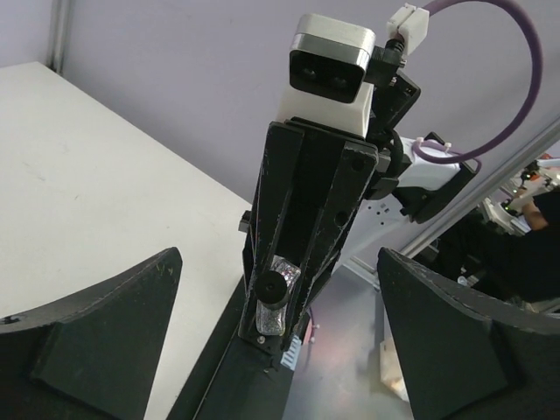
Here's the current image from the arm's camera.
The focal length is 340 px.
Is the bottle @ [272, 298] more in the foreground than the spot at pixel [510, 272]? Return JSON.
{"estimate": true}

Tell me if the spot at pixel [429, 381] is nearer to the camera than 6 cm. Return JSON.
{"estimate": false}

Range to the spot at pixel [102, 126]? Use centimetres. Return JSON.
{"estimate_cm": 79.4}

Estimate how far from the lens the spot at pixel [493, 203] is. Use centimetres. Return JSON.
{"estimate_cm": 186.0}

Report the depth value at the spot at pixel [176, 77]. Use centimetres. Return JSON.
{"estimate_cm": 81.1}

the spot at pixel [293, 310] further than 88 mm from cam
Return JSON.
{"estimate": true}

